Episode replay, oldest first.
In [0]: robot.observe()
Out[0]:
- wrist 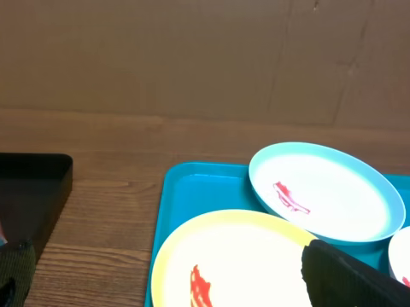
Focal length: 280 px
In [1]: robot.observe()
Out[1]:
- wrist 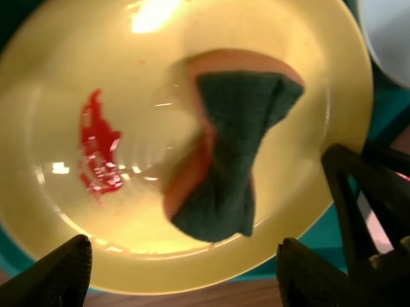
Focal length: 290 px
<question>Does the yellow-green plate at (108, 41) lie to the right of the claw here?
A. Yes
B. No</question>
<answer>B</answer>
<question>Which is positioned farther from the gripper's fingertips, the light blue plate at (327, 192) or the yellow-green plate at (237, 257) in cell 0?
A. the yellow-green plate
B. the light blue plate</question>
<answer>B</answer>
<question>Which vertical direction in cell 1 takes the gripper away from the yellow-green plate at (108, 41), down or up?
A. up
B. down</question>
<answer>B</answer>
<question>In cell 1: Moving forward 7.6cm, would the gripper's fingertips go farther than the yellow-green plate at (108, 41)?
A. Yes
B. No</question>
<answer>A</answer>
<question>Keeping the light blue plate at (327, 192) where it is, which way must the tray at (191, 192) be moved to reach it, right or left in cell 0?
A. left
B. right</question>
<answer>B</answer>
